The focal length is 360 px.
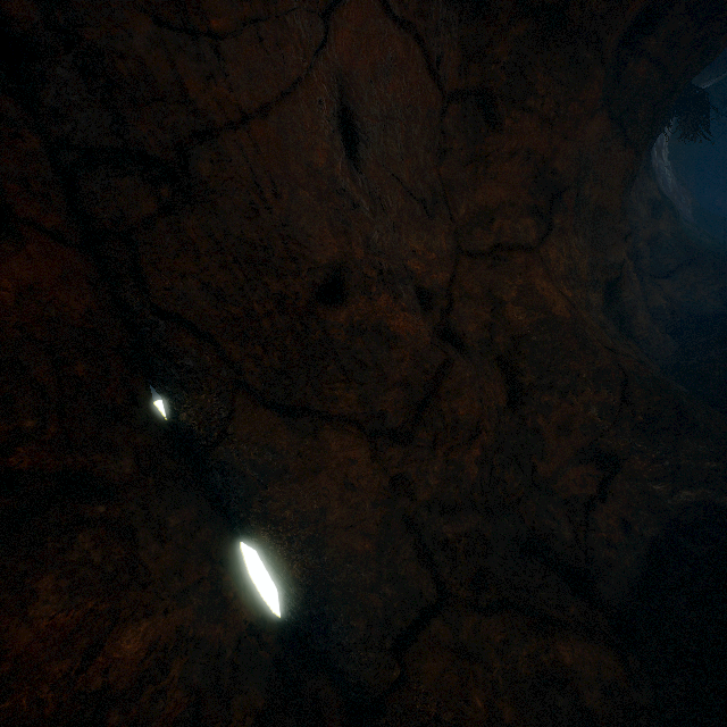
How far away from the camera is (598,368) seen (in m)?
3.70

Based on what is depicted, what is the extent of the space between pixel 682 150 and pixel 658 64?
12134 mm

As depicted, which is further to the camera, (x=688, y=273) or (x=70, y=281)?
(x=688, y=273)

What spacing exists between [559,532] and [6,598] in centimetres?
339

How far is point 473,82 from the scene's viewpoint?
3201 millimetres

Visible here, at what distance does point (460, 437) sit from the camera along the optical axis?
254cm

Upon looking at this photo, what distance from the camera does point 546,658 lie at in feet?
6.94

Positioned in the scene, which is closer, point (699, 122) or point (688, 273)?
point (699, 122)

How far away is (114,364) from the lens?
5.57ft

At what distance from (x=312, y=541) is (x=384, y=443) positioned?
70 centimetres

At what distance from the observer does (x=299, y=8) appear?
6.23 feet

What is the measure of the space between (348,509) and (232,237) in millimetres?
1661

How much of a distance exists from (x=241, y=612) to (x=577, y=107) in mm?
4960

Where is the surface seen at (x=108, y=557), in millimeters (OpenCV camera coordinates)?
(-1005, 763, 1433)

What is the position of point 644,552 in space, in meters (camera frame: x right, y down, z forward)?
(2.44, 1.64, 3.16)

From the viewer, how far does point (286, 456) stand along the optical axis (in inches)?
81.7

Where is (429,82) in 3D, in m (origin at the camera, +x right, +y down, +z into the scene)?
(0.52, -2.18, 2.82)

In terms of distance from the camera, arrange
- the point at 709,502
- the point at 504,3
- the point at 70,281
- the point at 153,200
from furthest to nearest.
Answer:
the point at 709,502, the point at 504,3, the point at 153,200, the point at 70,281

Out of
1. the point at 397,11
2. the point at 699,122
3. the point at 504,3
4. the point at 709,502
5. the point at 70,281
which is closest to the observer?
the point at 70,281

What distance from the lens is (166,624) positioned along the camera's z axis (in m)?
1.50

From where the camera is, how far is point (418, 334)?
2.71m

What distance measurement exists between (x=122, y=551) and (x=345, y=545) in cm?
111

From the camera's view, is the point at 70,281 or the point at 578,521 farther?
the point at 578,521
